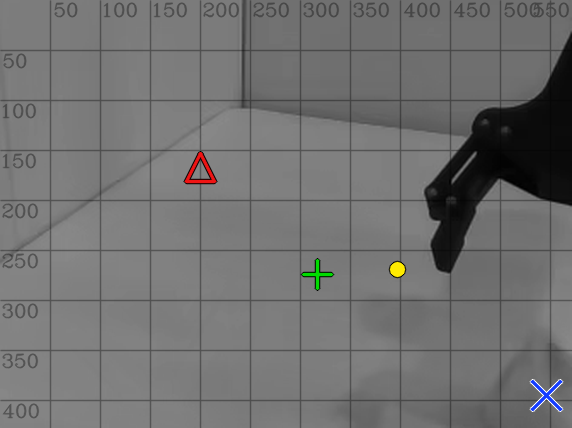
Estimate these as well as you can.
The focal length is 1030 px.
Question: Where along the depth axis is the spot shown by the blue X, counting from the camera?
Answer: 47.2 cm

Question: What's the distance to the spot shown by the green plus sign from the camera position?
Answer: 67.4 cm

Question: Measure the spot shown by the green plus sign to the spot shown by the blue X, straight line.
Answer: 22.8 cm

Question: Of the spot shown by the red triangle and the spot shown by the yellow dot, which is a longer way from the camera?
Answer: The spot shown by the red triangle

